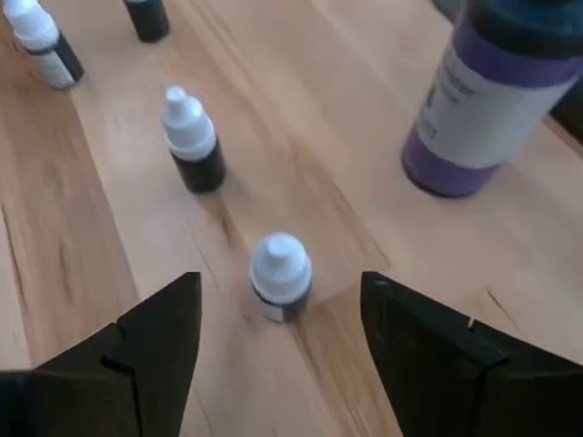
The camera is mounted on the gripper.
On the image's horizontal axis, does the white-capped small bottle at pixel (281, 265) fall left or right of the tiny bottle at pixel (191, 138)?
Right.
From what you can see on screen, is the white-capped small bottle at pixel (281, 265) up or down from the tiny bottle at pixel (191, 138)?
Down.
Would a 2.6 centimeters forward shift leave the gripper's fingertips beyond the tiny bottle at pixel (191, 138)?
Nope.
